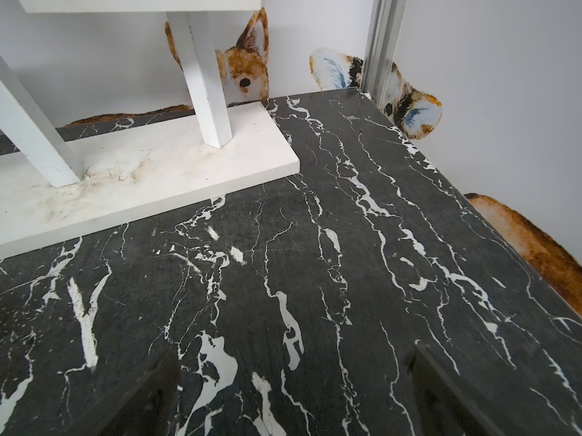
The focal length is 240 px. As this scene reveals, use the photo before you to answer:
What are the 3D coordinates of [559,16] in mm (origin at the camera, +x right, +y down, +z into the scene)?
(231, -161, 208)

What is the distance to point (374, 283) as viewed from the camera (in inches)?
7.57

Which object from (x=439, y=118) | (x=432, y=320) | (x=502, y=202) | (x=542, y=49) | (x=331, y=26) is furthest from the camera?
(x=331, y=26)

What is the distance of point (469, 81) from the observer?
0.947 ft

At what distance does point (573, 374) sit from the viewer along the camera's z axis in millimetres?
150

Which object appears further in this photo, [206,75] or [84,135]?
[84,135]

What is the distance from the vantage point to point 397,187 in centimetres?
26.3

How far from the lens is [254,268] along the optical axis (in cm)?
20.4

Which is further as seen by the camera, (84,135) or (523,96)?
(84,135)

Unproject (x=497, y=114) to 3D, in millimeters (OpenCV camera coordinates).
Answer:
(225, -105, 264)

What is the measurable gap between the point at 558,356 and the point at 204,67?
35.0 centimetres

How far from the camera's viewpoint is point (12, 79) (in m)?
0.202

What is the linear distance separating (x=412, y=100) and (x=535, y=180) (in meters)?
0.201

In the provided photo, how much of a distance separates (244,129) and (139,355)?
0.821 ft

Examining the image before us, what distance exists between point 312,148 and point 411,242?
162 mm

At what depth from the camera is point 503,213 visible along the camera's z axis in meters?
0.267

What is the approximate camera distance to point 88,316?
0.183 metres

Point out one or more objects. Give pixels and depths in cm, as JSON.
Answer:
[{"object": "stand", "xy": [125, 181], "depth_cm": 26.1}]
